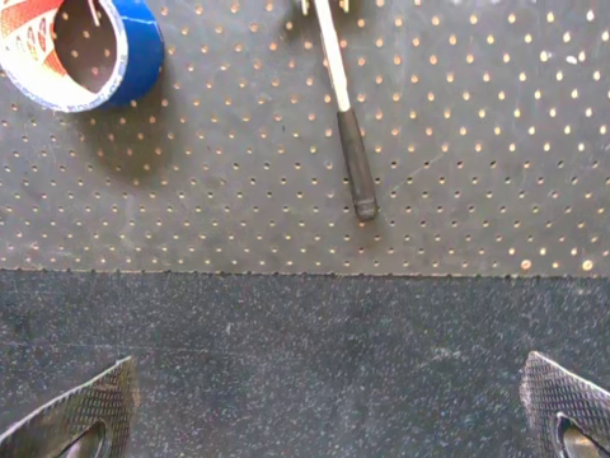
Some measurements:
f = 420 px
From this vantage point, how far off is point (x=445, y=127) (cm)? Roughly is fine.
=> The depth is 30 centimeters.
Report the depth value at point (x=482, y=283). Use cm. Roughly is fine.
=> 35 centimeters or so.
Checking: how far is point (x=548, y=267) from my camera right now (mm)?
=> It's roughly 340 millimeters from the lens.
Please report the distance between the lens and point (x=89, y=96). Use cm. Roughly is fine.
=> The camera is 32 centimeters from point (x=89, y=96).
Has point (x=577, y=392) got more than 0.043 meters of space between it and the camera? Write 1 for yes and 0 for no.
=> 1
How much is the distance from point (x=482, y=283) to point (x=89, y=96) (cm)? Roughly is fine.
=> Looks like 34 centimeters.
